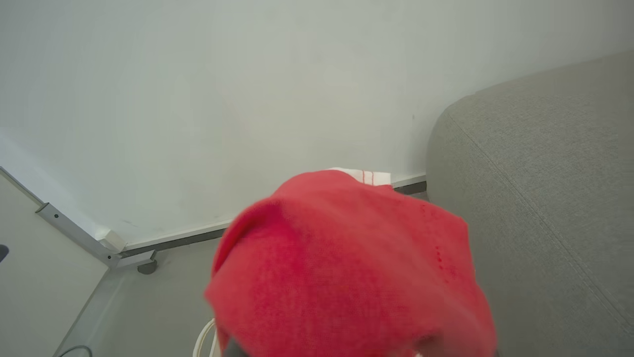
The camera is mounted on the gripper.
- Would the point at x=511, y=250 be more than 200 mm from the camera in this shot?
= Yes.
- I want to know how far the point at x=52, y=75 is from the camera. In millimeters, please.
= 589
- Is the point at x=553, y=248 further away from the camera than the point at x=297, y=86?
= No.
- Which is the closer of the two, the point at x=131, y=294 or the point at x=496, y=60?
= point at x=496, y=60
- How far into the scene is the point at x=198, y=213, counting from the camera, in millimeters?
= 876
